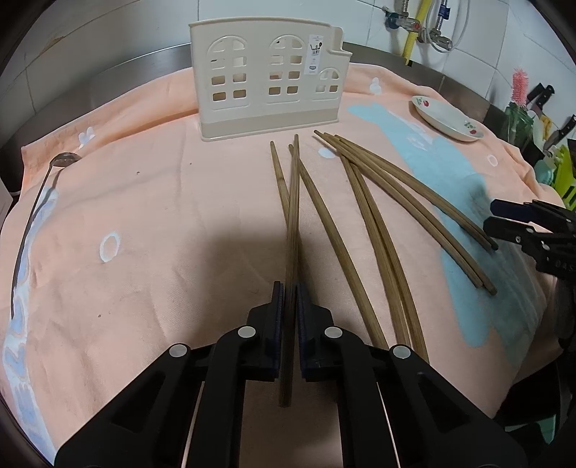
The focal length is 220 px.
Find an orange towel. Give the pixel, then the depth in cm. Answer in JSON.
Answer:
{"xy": [151, 223], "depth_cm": 15.3}

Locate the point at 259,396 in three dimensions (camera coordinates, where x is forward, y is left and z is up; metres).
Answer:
(0.093, 0.017, -0.087)

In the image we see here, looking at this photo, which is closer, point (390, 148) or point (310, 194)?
point (310, 194)

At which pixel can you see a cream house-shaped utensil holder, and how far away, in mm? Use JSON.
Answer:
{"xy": [268, 83], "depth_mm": 200}

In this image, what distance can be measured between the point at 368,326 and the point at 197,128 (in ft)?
0.932

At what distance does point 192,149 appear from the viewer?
0.707 ft

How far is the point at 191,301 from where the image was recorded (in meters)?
0.122

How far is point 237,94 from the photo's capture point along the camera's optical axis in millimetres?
198

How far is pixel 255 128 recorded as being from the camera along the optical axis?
239mm

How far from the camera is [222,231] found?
155 millimetres

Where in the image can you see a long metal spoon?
(36, 202)

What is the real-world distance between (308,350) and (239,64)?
24.0 centimetres

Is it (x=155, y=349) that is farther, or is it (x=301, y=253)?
(x=301, y=253)

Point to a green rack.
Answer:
(565,169)

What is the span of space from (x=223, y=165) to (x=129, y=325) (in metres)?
0.162

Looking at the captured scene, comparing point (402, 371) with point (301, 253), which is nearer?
point (402, 371)

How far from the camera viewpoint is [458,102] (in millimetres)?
408

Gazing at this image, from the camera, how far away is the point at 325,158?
223mm

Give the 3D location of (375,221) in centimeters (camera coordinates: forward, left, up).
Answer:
(17.1, -6.9, 0.9)

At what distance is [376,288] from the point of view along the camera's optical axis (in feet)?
0.453
